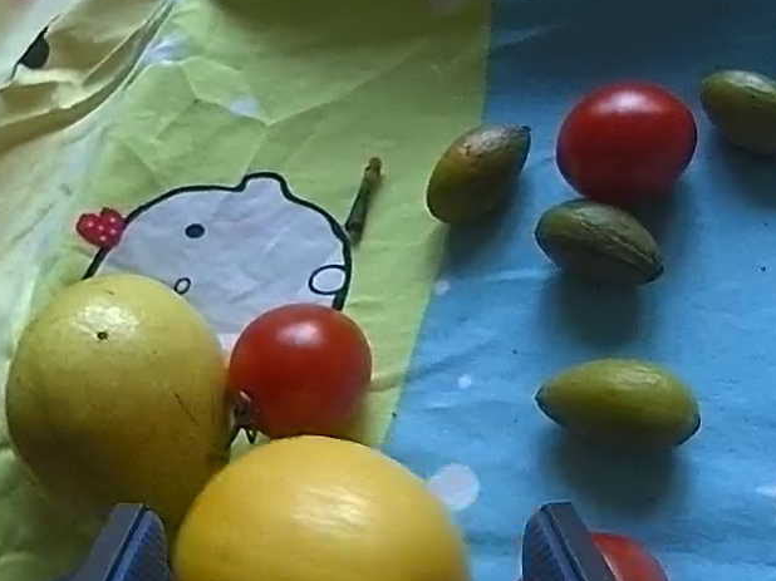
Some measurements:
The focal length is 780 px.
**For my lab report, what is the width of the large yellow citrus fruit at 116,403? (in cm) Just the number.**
5.1

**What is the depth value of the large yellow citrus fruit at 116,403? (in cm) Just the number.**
15.4

